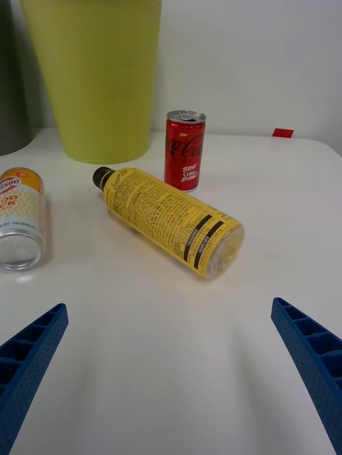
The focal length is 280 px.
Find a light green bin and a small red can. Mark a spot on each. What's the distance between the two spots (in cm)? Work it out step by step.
Light green bin: pixel (100, 78), depth ≈ 38.6 cm
Small red can: pixel (184, 151), depth ≈ 37.0 cm
Offset across the image ≈ 15.8 cm
Depth offset = 38.6 - 37.0 = 1.6 cm
Distance = √(offset across the image² + depth offset²) = √(15.8² + 1.6²) = 15.9 cm
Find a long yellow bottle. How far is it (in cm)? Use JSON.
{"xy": [167, 221], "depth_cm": 27.1}
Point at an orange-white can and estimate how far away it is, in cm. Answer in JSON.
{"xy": [21, 217], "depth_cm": 26.7}
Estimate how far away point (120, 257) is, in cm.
30.2
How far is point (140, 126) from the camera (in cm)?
47.1
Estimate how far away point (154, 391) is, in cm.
19.8
